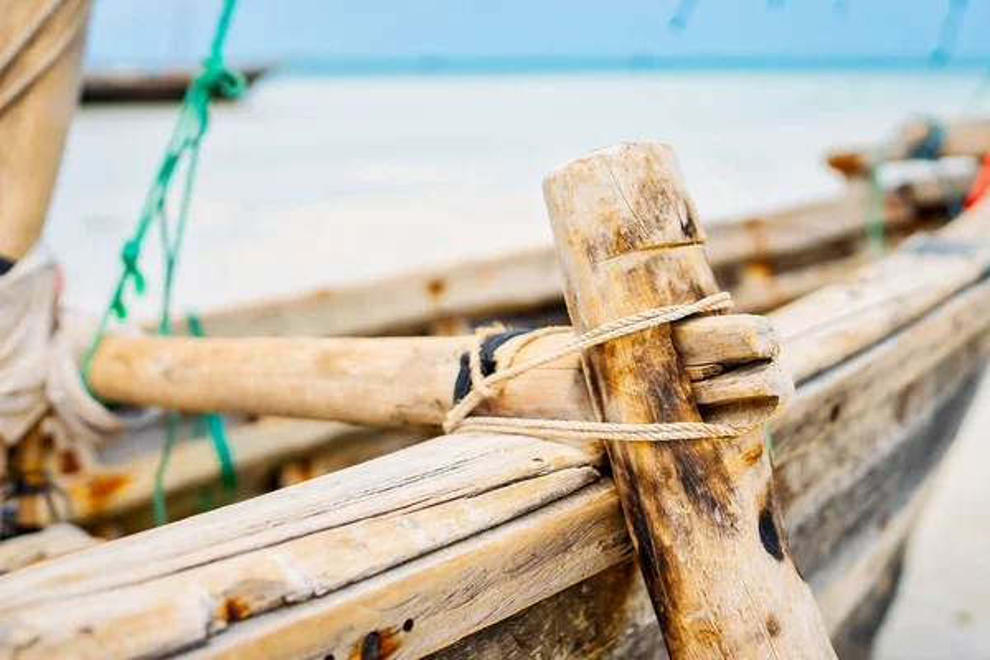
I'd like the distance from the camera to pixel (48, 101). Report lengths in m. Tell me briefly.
The camera is 1.121 metres from pixel (48, 101).

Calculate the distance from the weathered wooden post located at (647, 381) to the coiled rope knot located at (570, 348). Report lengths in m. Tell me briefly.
About 0.059 metres apart.

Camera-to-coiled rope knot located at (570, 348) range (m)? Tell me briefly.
That's 0.803 metres.

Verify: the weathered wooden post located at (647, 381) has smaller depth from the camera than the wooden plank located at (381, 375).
yes

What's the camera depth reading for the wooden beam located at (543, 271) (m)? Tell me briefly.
1.814 metres, roughly.

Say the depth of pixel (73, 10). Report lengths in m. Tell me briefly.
It's 1.115 metres away.

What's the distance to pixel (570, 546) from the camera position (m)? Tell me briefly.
Around 0.784 metres.

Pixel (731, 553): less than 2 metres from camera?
yes

